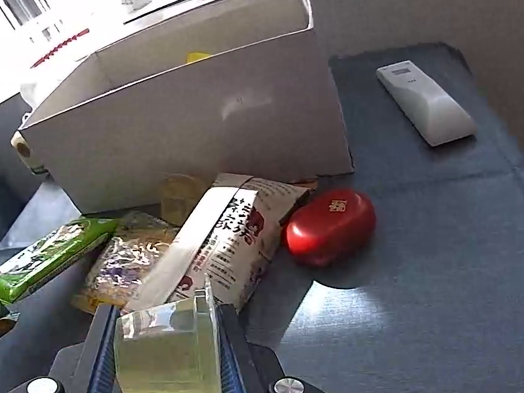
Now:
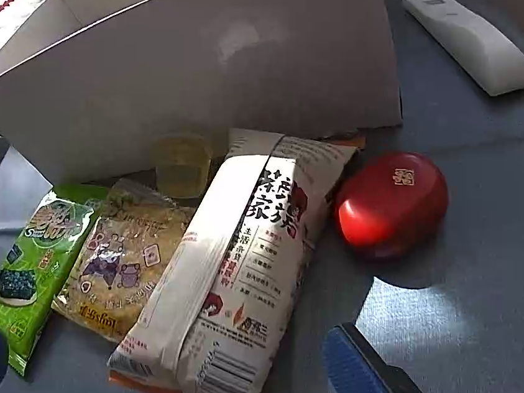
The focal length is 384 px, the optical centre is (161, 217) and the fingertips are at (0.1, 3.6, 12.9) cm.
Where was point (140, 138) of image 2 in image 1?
[149, 178]
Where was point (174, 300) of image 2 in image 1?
[158, 282]
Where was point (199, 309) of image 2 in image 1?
[176, 286]
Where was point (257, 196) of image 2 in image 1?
[225, 215]
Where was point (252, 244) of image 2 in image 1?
[217, 245]
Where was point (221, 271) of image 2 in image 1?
[193, 262]
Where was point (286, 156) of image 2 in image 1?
[250, 189]
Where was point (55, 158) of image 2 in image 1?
[84, 193]
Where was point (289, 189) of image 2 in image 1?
[249, 211]
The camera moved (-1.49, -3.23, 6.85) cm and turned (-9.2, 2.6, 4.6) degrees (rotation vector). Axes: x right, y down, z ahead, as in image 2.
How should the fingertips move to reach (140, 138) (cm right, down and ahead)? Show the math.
Same point in image 1: (149, 178)
Lens distortion: small
Without the rotation = (149, 178) rotated by (9.2, -2.6, -4.6) degrees = (125, 116)
Parallax in y = 116 - 138 = -22 px
Pixels from centre = 116 - 217 = -101 px
Depth = (focal length × move down - pixels from centre × move ahead) / parallax = (384 × (-3.23) - (-101) × 6.85) / (-22) = (-1240.32 - (-691.85)) / (-22) = -548.47 / (-22) = 24.9 cm
Right of the camera = (x - centre x) × depth / focal length = (140 - 161) × 24.9 / 384 = -1.4 cm
Down from the camera = (y - centre y) × depth / focal length = (138 - 217) × 24.9 / 384 = -5.1 cm
Offset = (right, down, depth) - fingertips = (-1.4, -5.1, 24.9) - (0.1, 3.6, 12.9) = (-1.5, -8.7, 12.0) cm
Between the fingers? no
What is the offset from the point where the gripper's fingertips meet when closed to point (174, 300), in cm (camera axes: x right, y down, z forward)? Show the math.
Same point in image 1: (158, 282)
Lens distortion: small
Without the rotation = (158, 282) rotated by (9.2, -2.6, -4.6) degrees = (143, 221)
Parallax in y = 221 - 300 = -79 px
Pixels from centre = 221 - 217 = 4 px
Depth = (focal length × move down - pixels from centre × move ahead) / parallax = (384 × (-3.23) - 4 × 6.85) / (-79) = (-1240.32 - 27.4) / (-79) = -1267.72 / (-79) = 16.0 cm
Right of the camera = (x - centre x) × depth / focal length = (174 - 161) × 16.0 / 384 = 0.5 cm
Down from the camera = (y - centre y) × depth / focal length = (300 - 217) × 16.0 / 384 = 3.5 cm
Offset = (right, down, depth) - fingertips = (0.5, 3.5, 16.0) - (0.1, 3.6, 12.9) = (0.4, -0.1, 3.1) cm
Between the fingers? no
